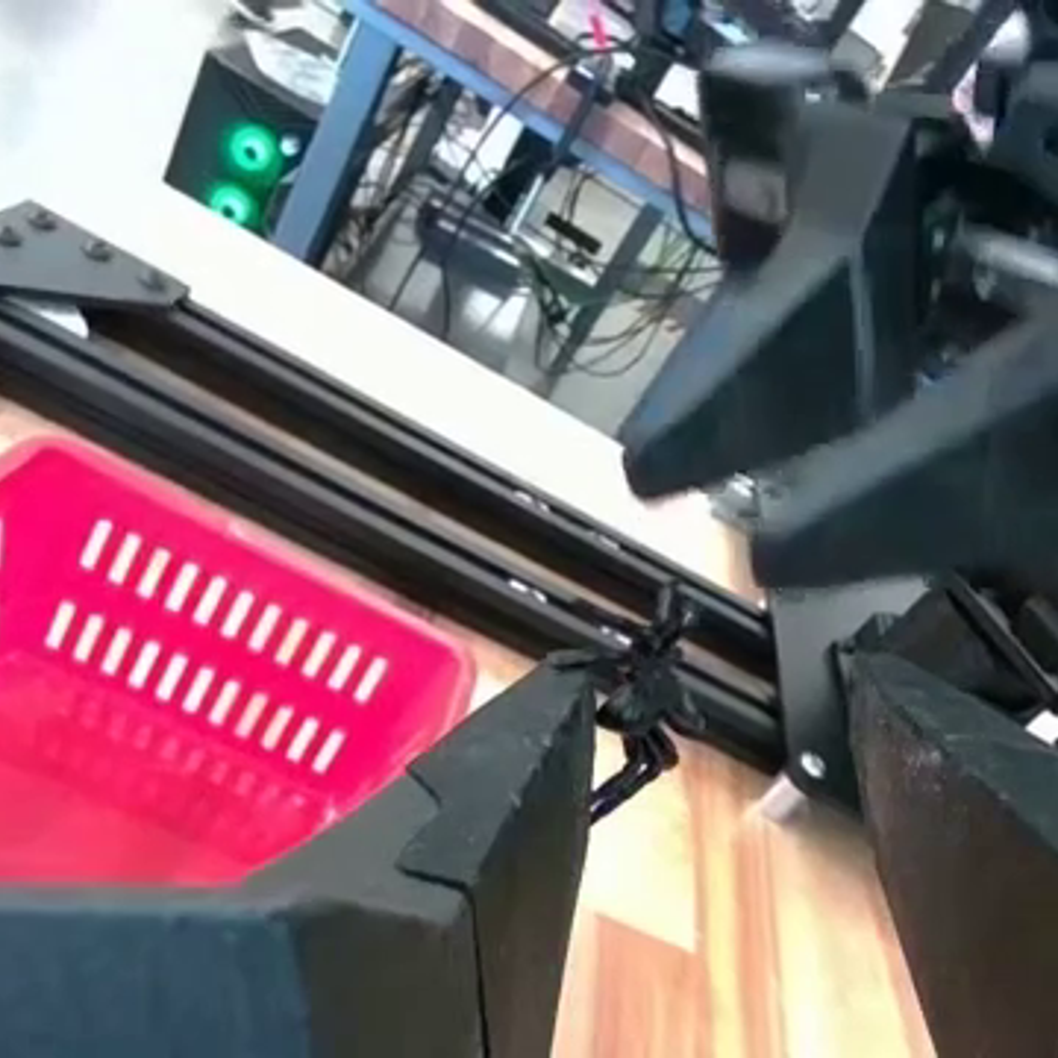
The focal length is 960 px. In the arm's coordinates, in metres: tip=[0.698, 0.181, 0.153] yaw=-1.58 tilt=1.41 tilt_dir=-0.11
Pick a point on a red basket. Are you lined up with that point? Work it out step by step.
Red basket: pixel (69, 695)
Where the gripper would land, going straight down: below the image
Error right in the image ≈ -0.092 m
Error up in the image ≈ 0.094 m
Image right, in the arm's axes = (cos(yaw), sin(yaw)) = (cos(-1.58), sin(-1.58)) = (-0.009, -1.000)
Image up, in the arm's axes = (-sin(yaw), cos(yaw)) = (1.000, -0.009)
Move = error right × image right + error up × image up = -0.092 × (-0.009, -1.000) + 0.094 × (1.000, -0.009) = (0.095, 0.091) m
Target = tip + move = (0.698, 0.181) + (0.095, 0.091) = (0.793, 0.272) m
Distance to move = √(0.095² + 0.091²) = 0.132 m
Lined up (within 0.02 m)? 0.132 ≥ 0.02, so no
